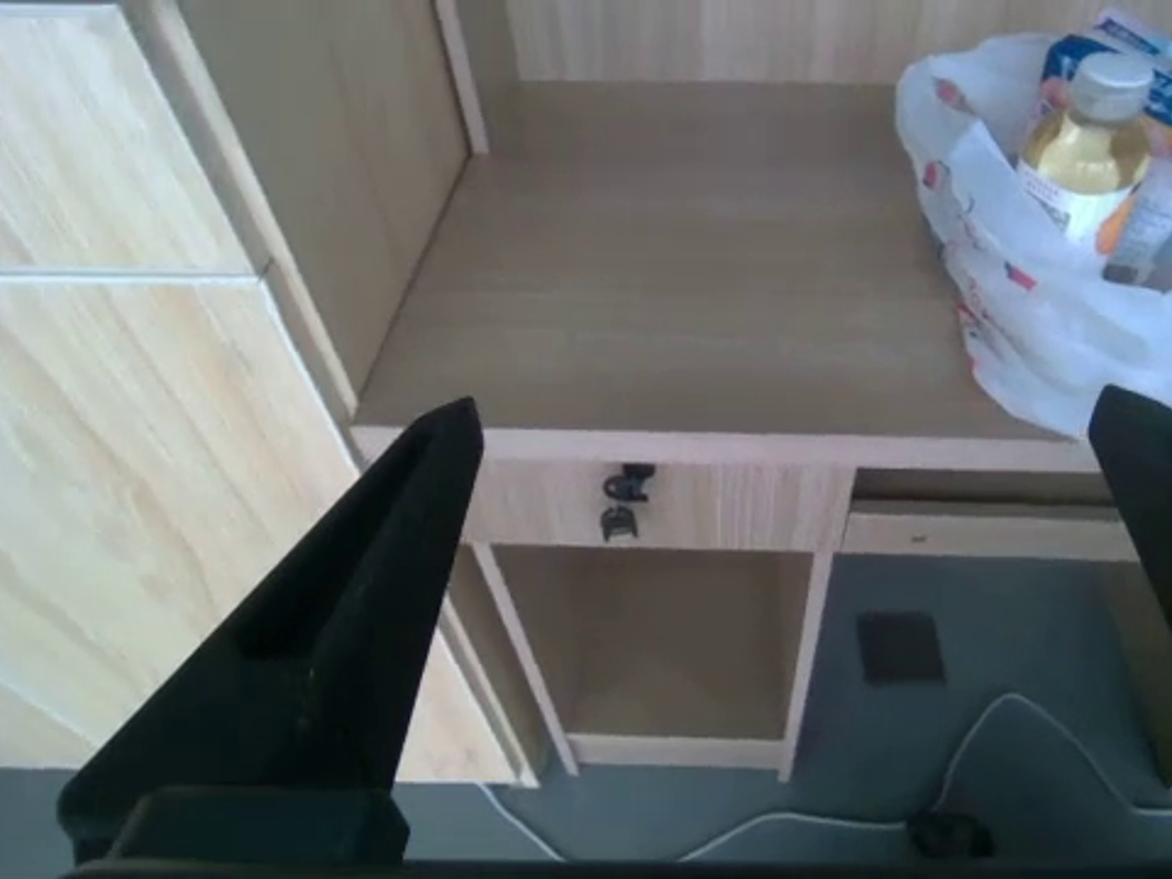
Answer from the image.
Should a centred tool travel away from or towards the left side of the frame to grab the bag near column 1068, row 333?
away from
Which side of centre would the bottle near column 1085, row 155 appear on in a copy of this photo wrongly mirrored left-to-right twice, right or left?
right
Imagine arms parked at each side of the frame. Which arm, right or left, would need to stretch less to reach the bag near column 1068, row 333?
right
